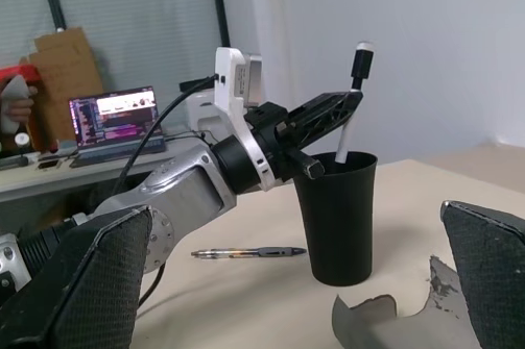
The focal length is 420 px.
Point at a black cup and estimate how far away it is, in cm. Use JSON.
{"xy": [336, 201], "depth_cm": 36.5}
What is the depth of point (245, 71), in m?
0.32
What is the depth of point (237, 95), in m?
0.33
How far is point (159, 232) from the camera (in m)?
0.33
